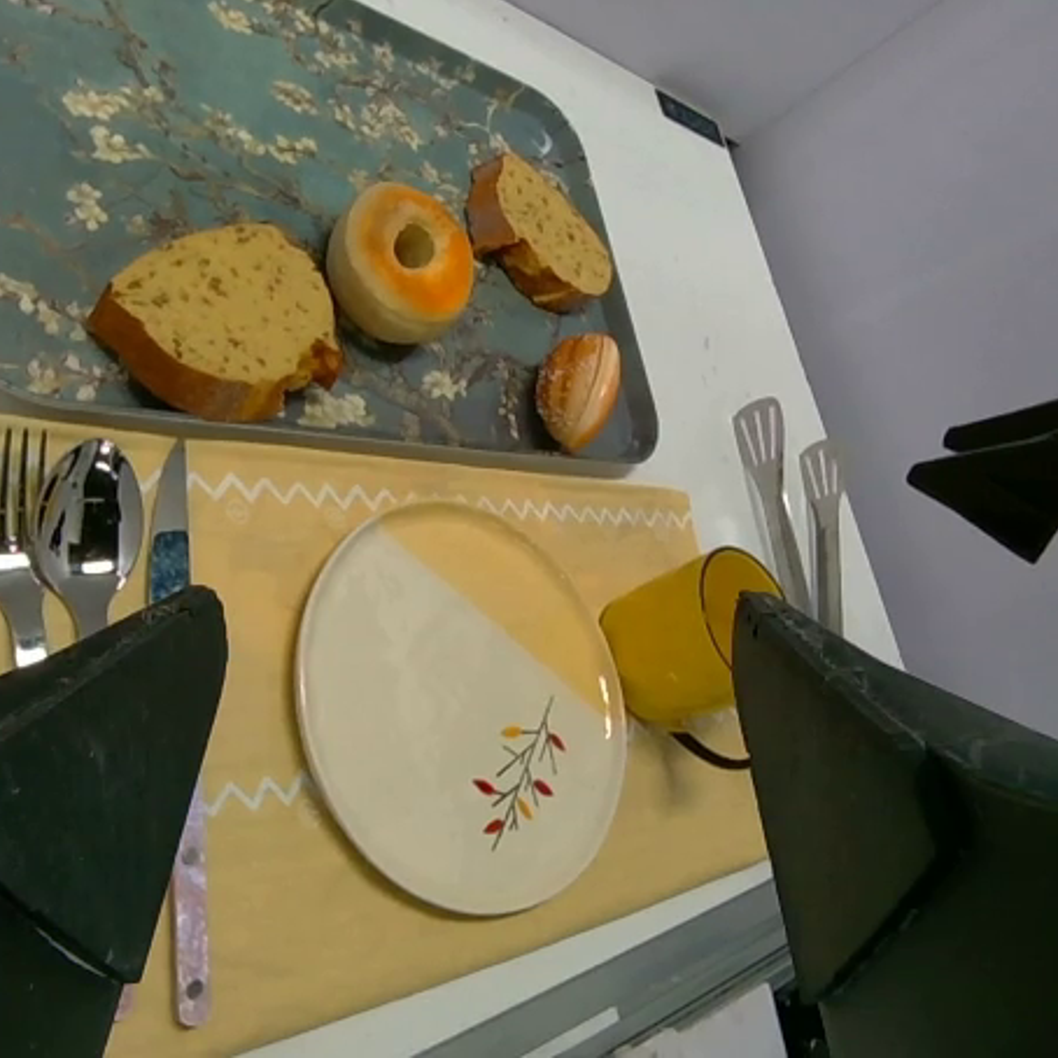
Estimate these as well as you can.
**The small solid orange bun near (397,248) is how far from the camera? Answer in centimeters.**
51.5

**Before I do anything, I need to know how wide the small solid orange bun near (397,248) is. Answer in centimeters.**
7.7

